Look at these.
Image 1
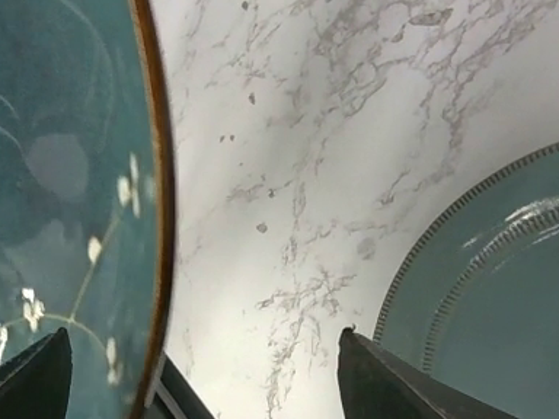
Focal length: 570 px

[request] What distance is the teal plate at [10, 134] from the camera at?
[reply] around 198 millimetres
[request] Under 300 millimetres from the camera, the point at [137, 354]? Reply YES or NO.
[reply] YES
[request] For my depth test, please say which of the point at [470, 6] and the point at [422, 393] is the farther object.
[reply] the point at [470, 6]
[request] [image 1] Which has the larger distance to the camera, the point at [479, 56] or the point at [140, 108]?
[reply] the point at [479, 56]
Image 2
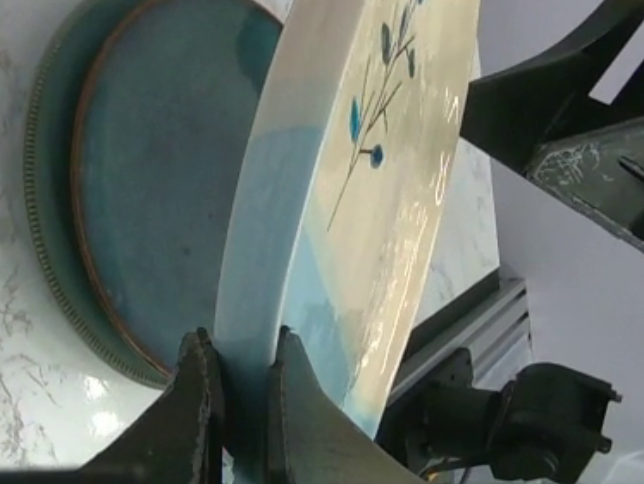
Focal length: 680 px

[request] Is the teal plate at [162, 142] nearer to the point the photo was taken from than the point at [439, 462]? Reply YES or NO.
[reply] YES
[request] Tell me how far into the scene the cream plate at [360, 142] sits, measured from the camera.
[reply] around 176 millimetres
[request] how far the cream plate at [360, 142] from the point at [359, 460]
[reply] around 110 millimetres
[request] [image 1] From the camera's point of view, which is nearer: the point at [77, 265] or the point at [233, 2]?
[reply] the point at [77, 265]
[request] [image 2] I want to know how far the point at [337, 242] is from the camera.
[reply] around 178 millimetres
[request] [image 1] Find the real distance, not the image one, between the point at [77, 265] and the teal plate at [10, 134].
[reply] around 62 millimetres
